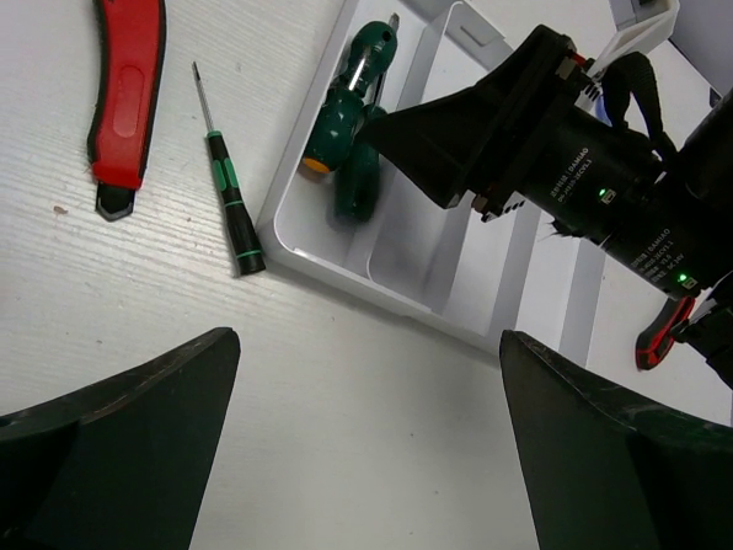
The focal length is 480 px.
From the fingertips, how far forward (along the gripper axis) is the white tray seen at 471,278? 20.4 centimeters.
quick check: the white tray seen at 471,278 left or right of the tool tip Right.
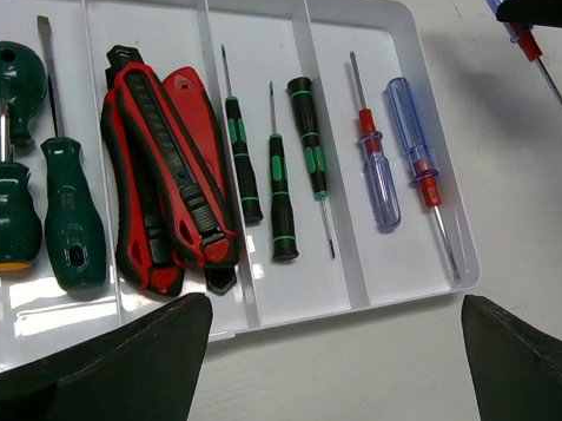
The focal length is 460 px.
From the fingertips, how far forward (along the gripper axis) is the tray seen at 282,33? 31.1 centimeters.
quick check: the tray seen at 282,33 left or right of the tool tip Left.
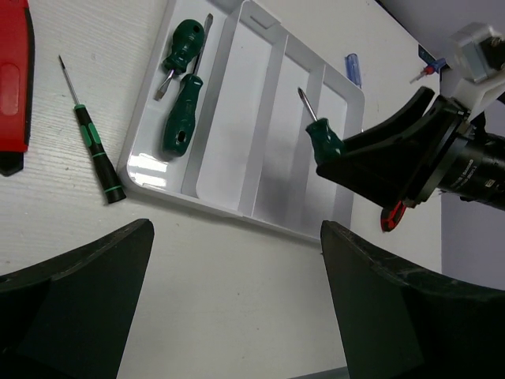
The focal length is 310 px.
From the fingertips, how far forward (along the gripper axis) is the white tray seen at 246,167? 20.0 centimeters.
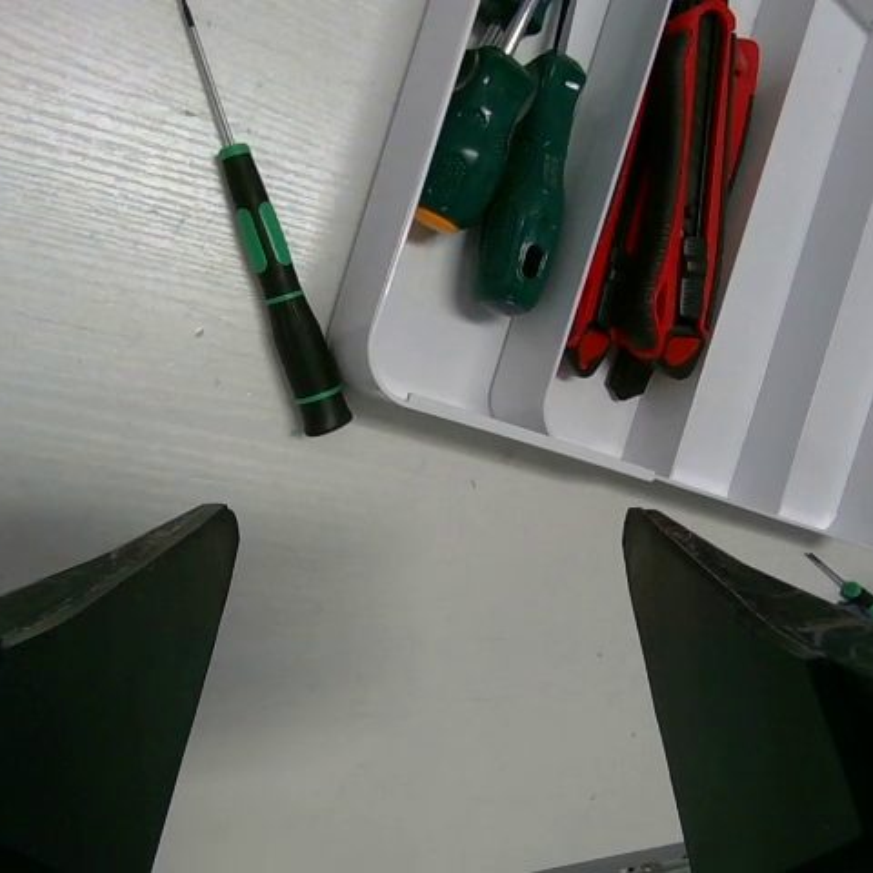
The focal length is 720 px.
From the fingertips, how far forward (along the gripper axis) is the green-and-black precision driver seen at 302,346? 9.5 centimeters.
